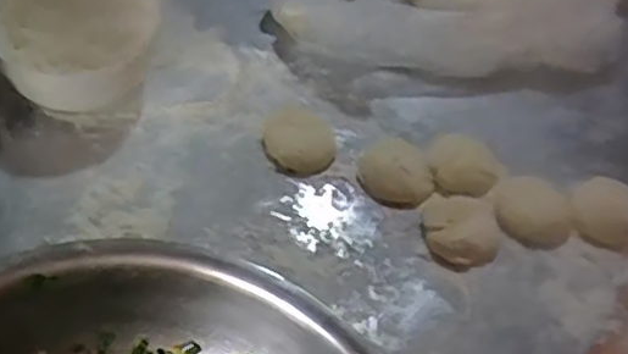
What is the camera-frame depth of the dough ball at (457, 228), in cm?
65.4
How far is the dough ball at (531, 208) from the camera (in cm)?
67.1
